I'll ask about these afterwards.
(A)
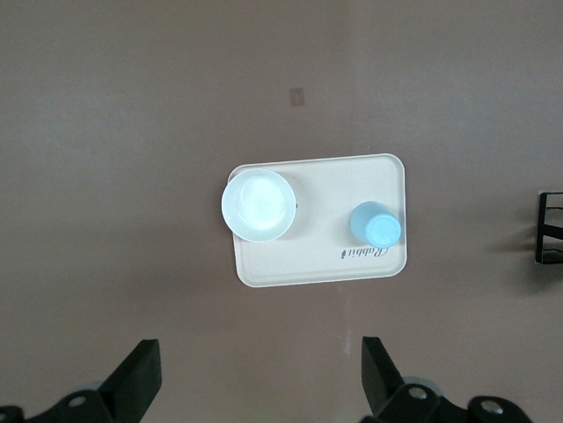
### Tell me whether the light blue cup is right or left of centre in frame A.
Right.

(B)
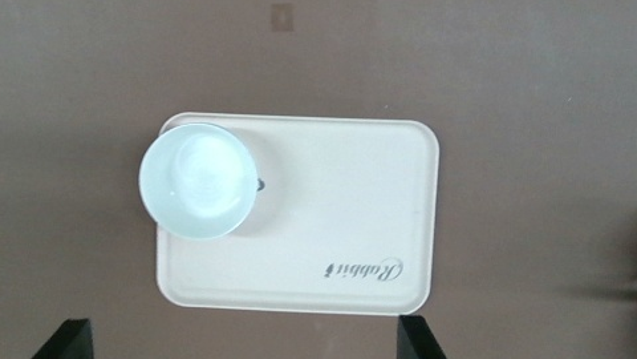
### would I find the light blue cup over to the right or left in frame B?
Left.

